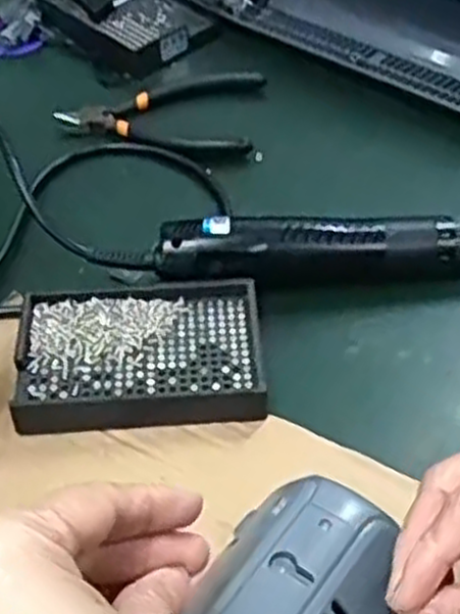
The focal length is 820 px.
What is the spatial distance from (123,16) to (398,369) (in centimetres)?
39.5

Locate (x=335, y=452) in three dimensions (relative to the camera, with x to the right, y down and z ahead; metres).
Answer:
(0.055, 0.075, 0.417)

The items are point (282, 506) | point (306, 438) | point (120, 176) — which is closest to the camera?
point (282, 506)

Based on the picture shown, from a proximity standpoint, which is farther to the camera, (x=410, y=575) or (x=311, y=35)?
(x=311, y=35)

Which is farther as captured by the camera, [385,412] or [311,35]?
[311,35]

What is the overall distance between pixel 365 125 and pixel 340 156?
0.04 m

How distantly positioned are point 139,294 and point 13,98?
0.25 m

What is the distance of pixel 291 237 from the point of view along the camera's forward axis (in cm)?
49.3

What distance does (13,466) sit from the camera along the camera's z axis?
0.42 meters

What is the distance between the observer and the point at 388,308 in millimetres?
496

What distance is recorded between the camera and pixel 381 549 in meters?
0.31

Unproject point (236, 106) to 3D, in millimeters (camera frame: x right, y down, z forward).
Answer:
(5, -146, 630)

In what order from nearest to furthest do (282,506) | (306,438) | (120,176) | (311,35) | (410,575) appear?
(410,575)
(282,506)
(306,438)
(120,176)
(311,35)

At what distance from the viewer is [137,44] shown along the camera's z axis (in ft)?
2.23

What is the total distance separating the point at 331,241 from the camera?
1.612 ft

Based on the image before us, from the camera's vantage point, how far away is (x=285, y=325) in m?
0.49

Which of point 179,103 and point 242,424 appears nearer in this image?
point 242,424

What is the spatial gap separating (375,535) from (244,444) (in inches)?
5.08

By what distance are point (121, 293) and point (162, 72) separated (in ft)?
0.84

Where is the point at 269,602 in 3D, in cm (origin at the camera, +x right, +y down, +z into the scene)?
(1.4, 10.7, 28.5)

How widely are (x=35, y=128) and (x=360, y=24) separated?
0.875ft

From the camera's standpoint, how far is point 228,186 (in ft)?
1.91

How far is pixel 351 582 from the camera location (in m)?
0.29
